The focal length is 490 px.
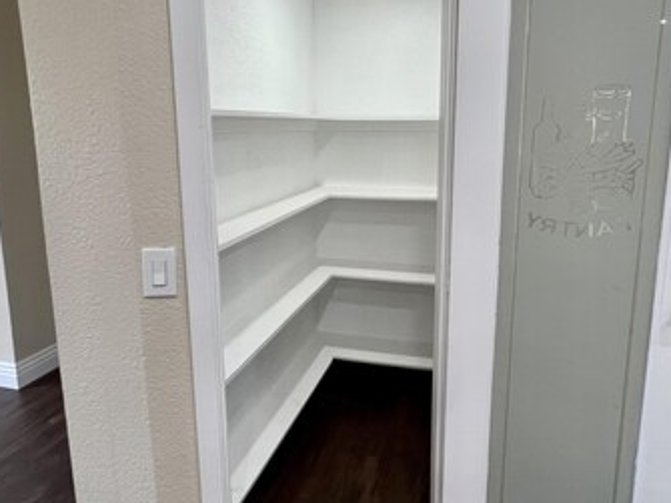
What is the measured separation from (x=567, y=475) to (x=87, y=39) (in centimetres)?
175

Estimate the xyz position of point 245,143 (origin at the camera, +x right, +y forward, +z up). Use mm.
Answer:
(-381, 2095, 478)

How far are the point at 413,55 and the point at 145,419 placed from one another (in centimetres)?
237

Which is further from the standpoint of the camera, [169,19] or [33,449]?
[33,449]

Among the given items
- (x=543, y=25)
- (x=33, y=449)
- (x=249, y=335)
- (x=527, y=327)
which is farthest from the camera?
(x=33, y=449)

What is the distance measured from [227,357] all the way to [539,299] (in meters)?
1.09

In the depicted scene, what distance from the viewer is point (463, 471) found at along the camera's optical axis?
1.47 metres

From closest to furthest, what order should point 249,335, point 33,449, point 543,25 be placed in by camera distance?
point 543,25 → point 249,335 → point 33,449

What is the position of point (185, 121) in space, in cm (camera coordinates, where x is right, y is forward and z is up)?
(-37, 120, 33)

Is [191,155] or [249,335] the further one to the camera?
[249,335]

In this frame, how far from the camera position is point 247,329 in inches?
82.7

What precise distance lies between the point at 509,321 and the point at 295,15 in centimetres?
213

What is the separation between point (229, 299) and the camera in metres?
1.96

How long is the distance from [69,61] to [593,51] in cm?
129

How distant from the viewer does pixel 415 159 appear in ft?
9.42

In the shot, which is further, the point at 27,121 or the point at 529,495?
the point at 27,121

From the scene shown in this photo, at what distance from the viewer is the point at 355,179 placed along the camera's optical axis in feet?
9.87

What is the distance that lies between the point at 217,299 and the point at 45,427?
6.17ft

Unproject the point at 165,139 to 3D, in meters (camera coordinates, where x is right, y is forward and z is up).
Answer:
(-0.42, 1.22, 0.29)

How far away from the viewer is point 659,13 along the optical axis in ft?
3.55

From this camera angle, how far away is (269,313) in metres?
2.29

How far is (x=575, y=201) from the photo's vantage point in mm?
1235

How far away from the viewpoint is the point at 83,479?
60.1 inches
